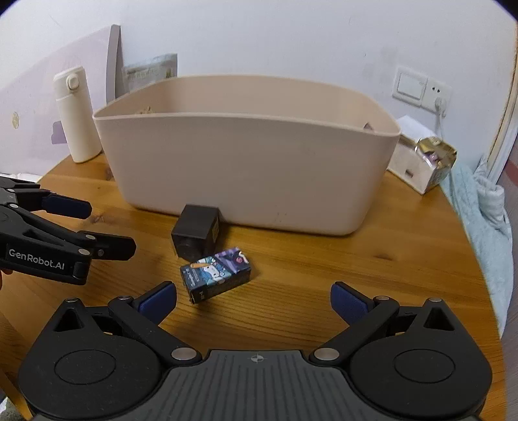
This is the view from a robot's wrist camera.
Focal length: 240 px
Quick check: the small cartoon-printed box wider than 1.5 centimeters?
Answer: Yes.
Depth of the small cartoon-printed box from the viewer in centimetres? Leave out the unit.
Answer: 17.4
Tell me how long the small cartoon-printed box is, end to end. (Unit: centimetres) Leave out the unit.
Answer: 5.1
